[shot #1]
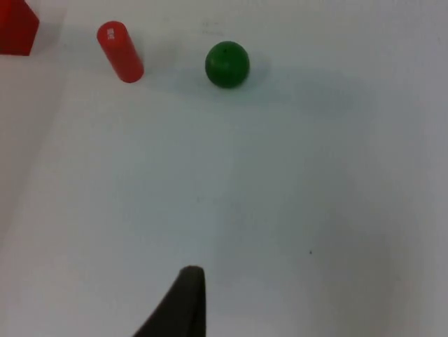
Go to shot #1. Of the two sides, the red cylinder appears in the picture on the left.
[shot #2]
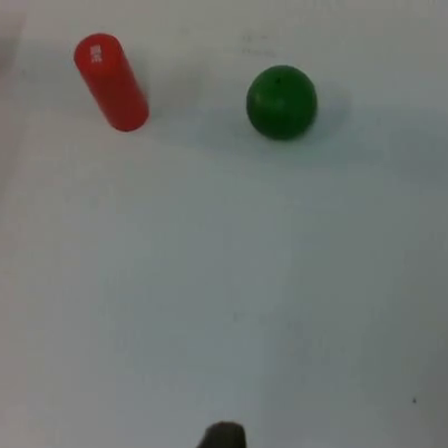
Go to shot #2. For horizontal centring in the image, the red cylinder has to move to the right.
